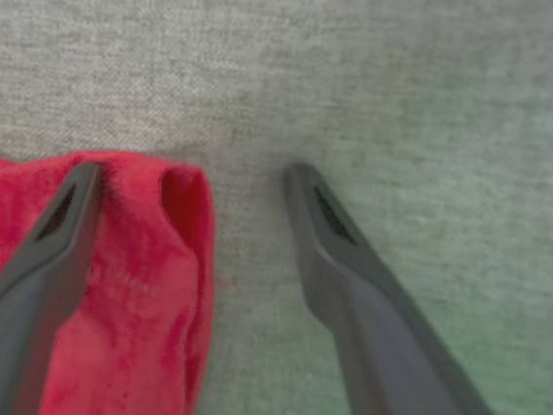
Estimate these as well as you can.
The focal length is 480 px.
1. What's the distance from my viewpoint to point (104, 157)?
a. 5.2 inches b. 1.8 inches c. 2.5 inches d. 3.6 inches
d
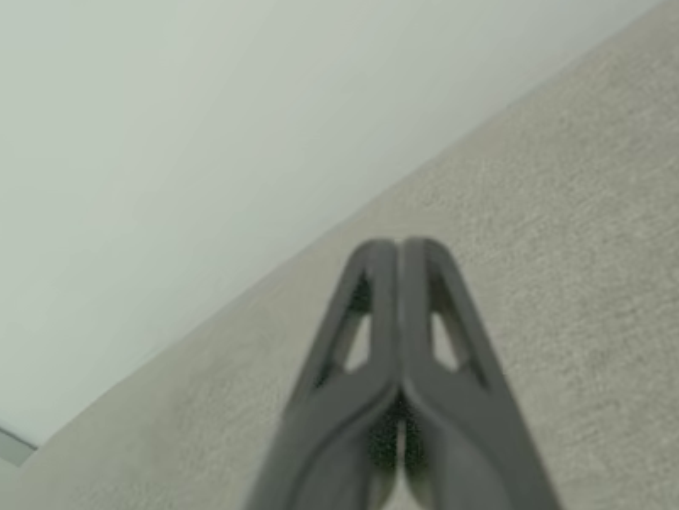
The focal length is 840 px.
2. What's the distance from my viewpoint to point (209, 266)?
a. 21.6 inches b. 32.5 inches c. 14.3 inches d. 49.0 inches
b
